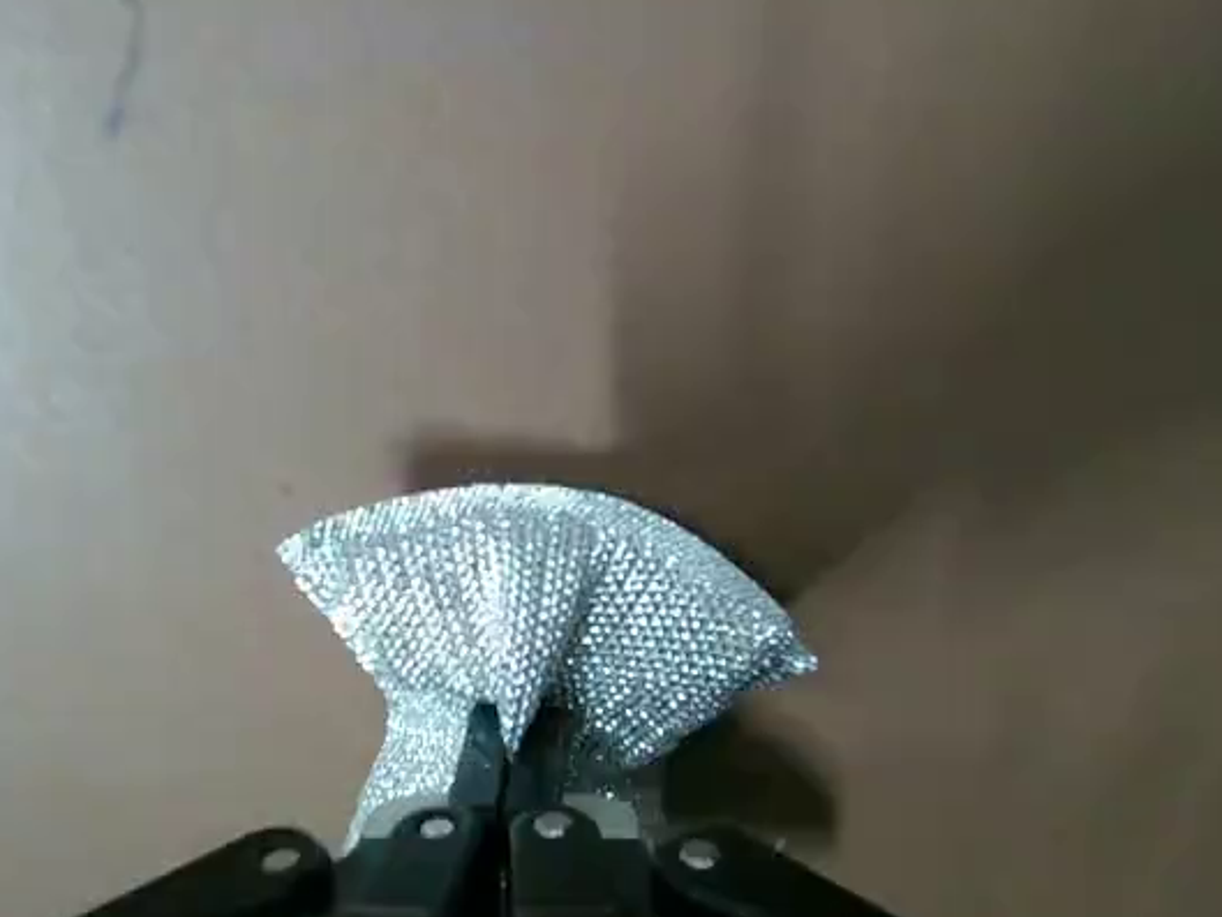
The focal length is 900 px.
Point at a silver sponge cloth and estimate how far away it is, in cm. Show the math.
Pixel: (518, 599)
Edges: (370, 671), (766, 591)
Span in pixels = √((766 - 370)² + (671 - 591)²) = 404 px
True span ≈ 6.7 cm
Distance from the camera = focal length · true span / span in pixels = 900 · 6.7 / 404 = 14.9 cm
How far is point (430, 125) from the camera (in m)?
0.125
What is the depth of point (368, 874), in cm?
9.8
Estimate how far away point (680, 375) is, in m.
0.143
